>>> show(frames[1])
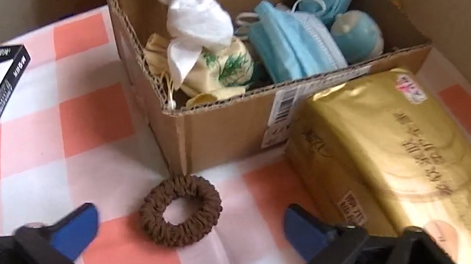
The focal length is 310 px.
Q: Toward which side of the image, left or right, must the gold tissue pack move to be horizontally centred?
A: left
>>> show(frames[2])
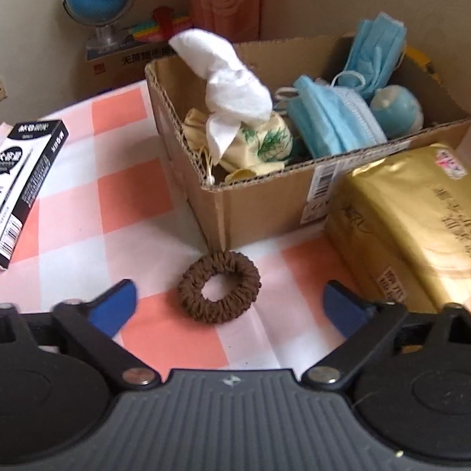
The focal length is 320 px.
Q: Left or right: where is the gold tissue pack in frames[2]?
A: right
